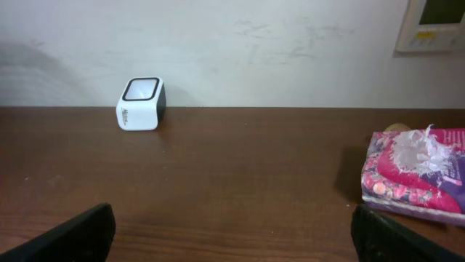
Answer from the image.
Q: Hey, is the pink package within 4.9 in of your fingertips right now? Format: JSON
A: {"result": false}
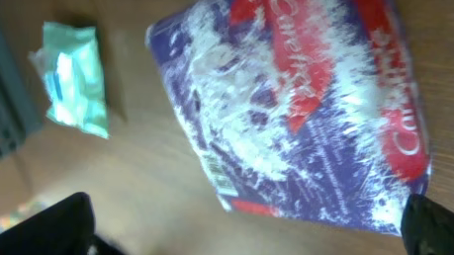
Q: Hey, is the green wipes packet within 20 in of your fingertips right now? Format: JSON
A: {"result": true}
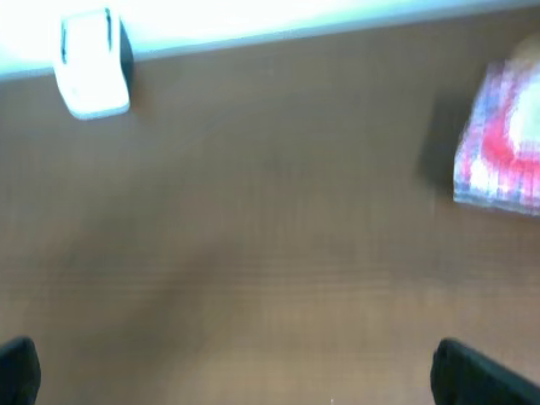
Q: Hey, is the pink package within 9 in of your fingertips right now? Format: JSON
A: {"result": false}
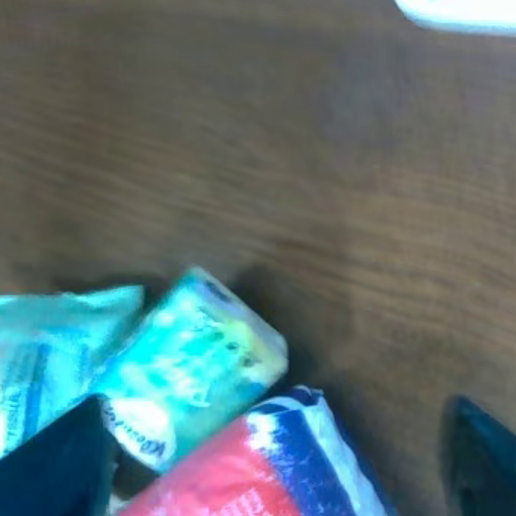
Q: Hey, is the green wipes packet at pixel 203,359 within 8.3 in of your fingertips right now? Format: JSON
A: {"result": true}
